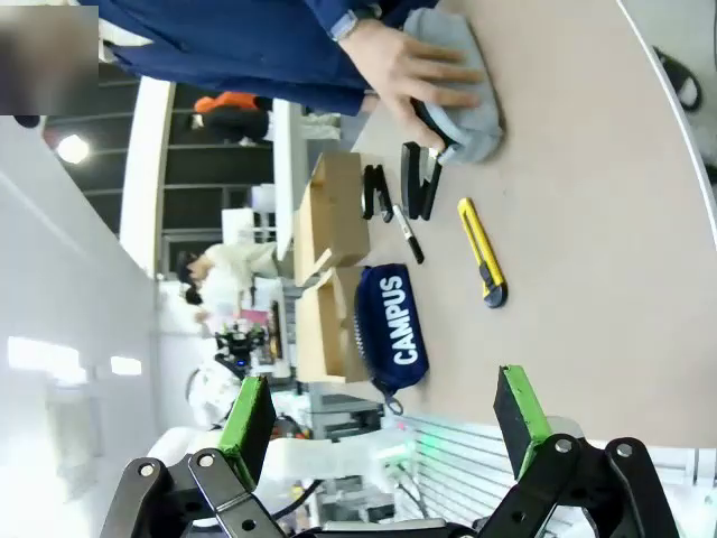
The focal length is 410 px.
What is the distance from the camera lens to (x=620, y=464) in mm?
78

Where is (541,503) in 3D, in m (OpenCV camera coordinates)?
(0.040, 0.049, 0.073)

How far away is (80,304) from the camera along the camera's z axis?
9.469 feet

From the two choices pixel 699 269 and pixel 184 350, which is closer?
pixel 699 269

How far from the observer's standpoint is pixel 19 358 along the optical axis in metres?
1.806

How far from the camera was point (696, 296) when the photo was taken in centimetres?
21.4

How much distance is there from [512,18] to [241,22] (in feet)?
1.490

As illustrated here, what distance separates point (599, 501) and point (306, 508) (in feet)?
9.264

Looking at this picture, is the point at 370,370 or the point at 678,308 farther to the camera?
the point at 370,370

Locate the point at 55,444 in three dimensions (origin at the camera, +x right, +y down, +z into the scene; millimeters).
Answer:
(-2035, 1123, 2042)

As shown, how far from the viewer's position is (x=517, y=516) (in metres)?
0.073

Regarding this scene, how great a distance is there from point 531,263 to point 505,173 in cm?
10.6

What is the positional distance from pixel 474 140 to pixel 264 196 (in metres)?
5.165

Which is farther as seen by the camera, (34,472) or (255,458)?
(34,472)

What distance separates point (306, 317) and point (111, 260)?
3673mm

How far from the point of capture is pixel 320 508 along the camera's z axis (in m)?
2.339

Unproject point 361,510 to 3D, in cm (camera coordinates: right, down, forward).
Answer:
(2.0, 154.2, 240.6)

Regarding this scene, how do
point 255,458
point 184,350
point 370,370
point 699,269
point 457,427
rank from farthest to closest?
point 184,350 > point 457,427 > point 370,370 > point 699,269 > point 255,458

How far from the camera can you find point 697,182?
0.208 m

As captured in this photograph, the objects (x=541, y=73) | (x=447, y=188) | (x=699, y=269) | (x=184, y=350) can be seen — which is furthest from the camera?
(x=184, y=350)

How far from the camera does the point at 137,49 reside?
2.013ft

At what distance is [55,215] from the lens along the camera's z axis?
241.9 centimetres

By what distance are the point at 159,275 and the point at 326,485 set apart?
14.394 feet
